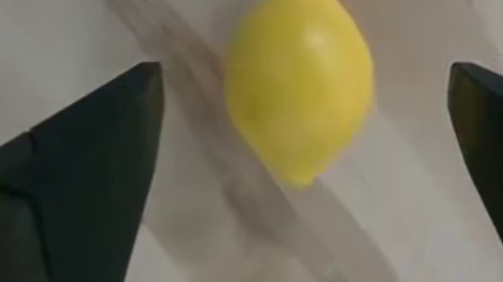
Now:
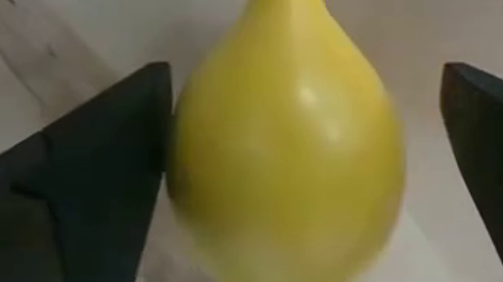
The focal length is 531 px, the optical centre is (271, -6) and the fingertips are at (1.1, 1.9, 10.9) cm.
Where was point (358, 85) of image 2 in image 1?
[344, 34]
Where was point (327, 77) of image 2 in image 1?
[323, 28]
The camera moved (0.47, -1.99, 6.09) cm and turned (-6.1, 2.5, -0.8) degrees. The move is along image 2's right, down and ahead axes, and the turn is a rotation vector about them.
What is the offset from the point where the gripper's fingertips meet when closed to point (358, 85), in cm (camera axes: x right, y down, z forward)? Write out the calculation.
Match in image 1: (344, 34)
Lens distortion: small
Corrected for the turn = (344, 34) rotated by (6.1, -2.5, 0.8) degrees = (320, -22)
Disparity in y = -22 − 85 = -107 px
Pixels from centre = -22 − (-6) = -16 px
Depth = (focal length × move down − pixels from centre × move ahead) ÷ disparity = (531 × (-1.99) − (-16) × 6.09) ÷ (-107) = (-1056.69 − (-97.44)) ÷ (-107) = -959.25 ÷ (-107) = 9.0 cm
Right of the camera = (x − centre x) × depth ÷ focal length = (358 − 271) × 9.0 ÷ 531 = 1.5 cm
Down from the camera = (y − centre y) × depth ÷ focal length = (85 − (-6)) × 9.0 ÷ 531 = 1.5 cm
Offset = (right, down, depth) − fingertips = (1.5, 1.5, 9.0) − (1.1, 1.9, 10.9) = (0.4, -0.4, -1.9) cm
Between the fingers? yes
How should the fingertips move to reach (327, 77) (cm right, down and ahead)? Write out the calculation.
Match in image 1: (323, 28)
Lens distortion: small
Corrected for the turn = (323, 28) rotated by (6.1, -2.5, 0.8) degrees = (300, -28)
Disparity in y = -28 − 77 = -105 px
Pixels from centre = -28 − (-6) = -22 px
Depth = (focal length × move down − pixels from centre × move ahead) ÷ disparity = (531 × (-1.99) − (-22) × 6.09) ÷ (-105) = (-1056.69 − (-133.98)) ÷ (-105) = -922.71 ÷ (-105) = 8.8 cm
Right of the camera = (x − centre x) × depth ÷ focal length = (327 − 271) × 8.8 ÷ 531 = 0.9 cm
Down from the camera = (y − centre y) × depth ÷ focal length = (77 − (-6)) × 8.8 ÷ 531 = 1.4 cm
Offset = (right, down, depth) − fingertips = (0.9, 1.4, 8.8) − (1.1, 1.9, 10.9) = (-0.2, -0.5, -2.1) cm
Between the fingers? maybe
